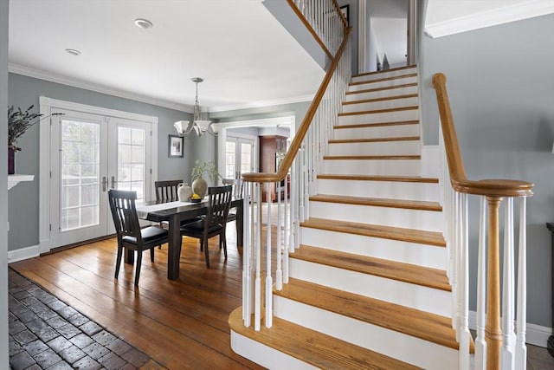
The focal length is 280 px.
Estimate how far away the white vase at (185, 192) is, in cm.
376.4
